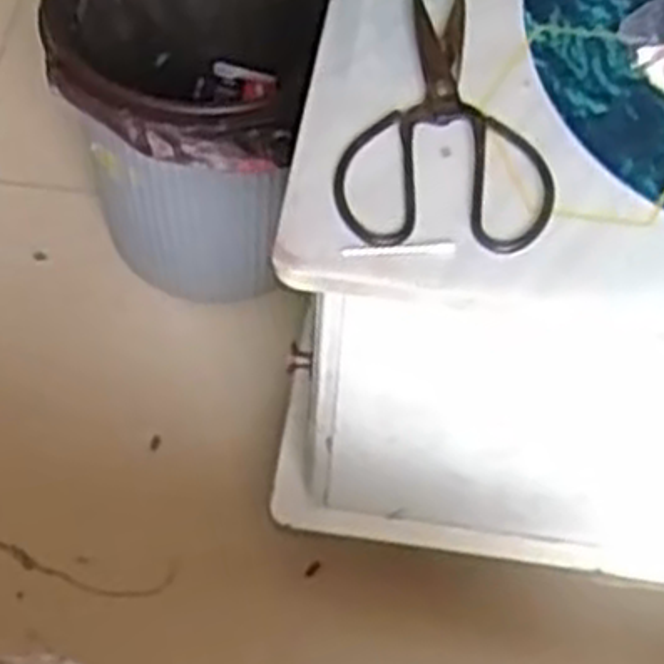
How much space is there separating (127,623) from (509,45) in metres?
0.516

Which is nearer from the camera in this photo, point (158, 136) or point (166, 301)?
point (158, 136)

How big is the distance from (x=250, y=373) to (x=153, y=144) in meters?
0.246

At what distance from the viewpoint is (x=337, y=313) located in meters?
0.690

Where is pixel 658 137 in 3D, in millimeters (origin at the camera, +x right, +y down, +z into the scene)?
(188, -112, 712)

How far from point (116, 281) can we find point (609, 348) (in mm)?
553

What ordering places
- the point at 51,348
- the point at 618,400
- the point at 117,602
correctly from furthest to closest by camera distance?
the point at 51,348
the point at 117,602
the point at 618,400

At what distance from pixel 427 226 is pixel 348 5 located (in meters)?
0.180

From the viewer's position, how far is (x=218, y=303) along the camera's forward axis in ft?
3.608

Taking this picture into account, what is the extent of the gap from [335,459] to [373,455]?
0.091ft

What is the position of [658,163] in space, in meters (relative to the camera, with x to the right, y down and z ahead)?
(0.184, -0.095, 0.698)

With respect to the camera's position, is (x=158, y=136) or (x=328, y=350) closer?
(x=328, y=350)

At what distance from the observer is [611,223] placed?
2.184ft

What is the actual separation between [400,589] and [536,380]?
1.016 feet

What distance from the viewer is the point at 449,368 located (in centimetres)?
72.3

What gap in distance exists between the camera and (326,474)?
861 millimetres

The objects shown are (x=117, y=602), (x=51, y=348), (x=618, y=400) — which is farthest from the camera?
(x=51, y=348)

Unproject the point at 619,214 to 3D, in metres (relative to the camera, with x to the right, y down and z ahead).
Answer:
(0.156, -0.063, 0.669)

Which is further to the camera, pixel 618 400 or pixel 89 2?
pixel 89 2

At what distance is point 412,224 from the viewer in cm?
65.2

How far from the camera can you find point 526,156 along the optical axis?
692 millimetres

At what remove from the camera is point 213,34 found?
3.568 ft

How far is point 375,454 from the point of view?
827 mm
